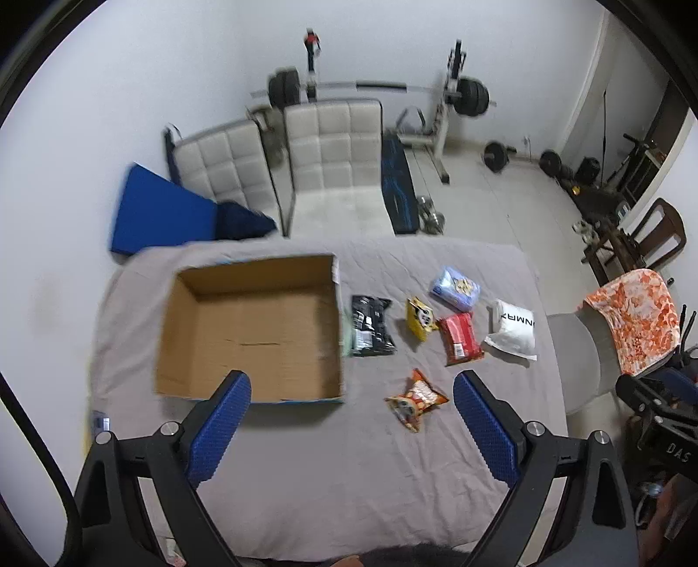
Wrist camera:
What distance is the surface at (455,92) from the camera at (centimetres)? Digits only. 133
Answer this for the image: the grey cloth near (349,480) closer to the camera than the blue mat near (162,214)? yep
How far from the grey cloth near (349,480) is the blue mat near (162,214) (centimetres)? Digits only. 89
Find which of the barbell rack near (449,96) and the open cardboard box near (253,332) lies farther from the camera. barbell rack
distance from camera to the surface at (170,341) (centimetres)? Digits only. 41
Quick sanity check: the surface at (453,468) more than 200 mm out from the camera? yep
